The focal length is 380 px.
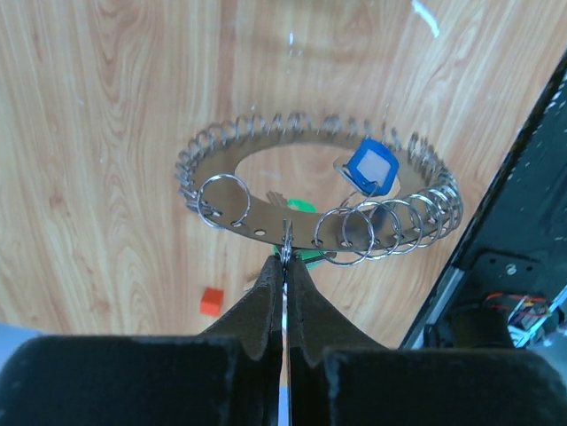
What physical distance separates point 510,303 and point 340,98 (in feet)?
1.022

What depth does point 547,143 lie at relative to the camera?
33.4 centimetres

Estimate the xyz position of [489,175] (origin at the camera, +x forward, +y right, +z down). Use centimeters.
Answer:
(35.9, 19.6, -3.6)

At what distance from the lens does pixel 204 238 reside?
462 millimetres

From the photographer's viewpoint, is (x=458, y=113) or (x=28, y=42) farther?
(x=28, y=42)

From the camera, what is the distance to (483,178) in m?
0.363

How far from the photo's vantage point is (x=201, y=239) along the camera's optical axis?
46.4cm

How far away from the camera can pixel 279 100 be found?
35.0 cm

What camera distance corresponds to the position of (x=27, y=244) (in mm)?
518

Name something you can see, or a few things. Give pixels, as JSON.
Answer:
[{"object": "blue-headed key", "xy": [373, 166]}, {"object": "green-headed key", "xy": [302, 207]}, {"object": "keyring", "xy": [237, 219]}]

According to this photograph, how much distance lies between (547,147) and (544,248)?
11.5cm

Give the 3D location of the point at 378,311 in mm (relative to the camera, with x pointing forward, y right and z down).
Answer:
(489, 122, 126)

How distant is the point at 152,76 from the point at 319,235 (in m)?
0.285

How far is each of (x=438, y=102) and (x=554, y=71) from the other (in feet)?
0.302

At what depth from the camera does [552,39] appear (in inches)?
11.37

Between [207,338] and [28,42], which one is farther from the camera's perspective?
[28,42]

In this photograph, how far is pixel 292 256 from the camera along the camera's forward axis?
13.7 centimetres

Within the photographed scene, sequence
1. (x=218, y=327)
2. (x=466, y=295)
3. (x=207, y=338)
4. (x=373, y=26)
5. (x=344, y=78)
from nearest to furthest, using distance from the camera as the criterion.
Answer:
(x=207, y=338) → (x=218, y=327) → (x=373, y=26) → (x=344, y=78) → (x=466, y=295)
